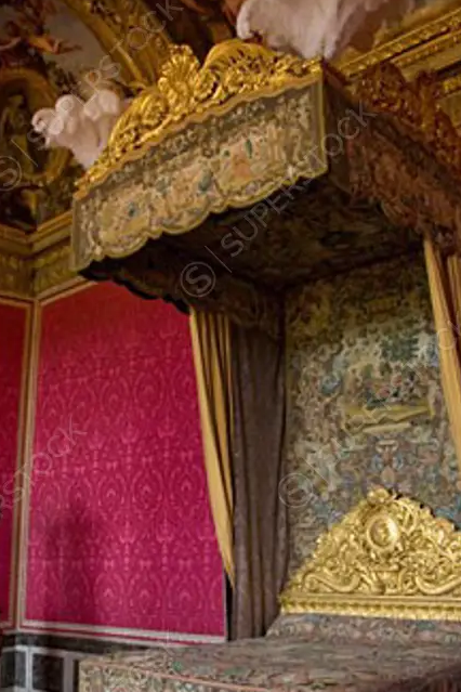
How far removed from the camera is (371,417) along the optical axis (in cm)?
453

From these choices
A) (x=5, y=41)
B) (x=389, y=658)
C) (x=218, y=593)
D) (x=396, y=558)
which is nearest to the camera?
(x=389, y=658)

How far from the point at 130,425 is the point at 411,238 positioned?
110 inches

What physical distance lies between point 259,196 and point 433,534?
6.77 ft

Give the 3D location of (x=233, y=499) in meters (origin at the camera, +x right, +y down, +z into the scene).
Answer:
(0.02, 0.87, 4.43)

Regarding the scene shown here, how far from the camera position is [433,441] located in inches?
168

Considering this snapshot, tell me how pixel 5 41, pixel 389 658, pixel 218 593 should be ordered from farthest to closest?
pixel 5 41 → pixel 218 593 → pixel 389 658

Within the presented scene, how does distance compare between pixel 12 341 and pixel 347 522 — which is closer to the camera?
pixel 347 522

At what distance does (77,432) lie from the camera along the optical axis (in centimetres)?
650

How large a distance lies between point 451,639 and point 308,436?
143 cm

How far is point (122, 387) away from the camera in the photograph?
20.4 feet

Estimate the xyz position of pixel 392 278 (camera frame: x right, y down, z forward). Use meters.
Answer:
(0.93, -0.38, 4.63)

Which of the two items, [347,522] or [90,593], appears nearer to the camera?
[347,522]

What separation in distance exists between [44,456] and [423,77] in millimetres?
4460

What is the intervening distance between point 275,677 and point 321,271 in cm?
254

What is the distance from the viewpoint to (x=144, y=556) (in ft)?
18.7

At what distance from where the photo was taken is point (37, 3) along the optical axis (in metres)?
5.96

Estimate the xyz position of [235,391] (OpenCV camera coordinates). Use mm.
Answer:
(27, 268, 4602)

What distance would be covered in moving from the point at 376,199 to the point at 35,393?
4556mm

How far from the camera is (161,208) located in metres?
3.49

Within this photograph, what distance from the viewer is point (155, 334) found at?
6.08 m

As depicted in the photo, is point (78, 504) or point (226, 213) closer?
point (226, 213)

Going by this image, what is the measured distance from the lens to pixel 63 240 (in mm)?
7003
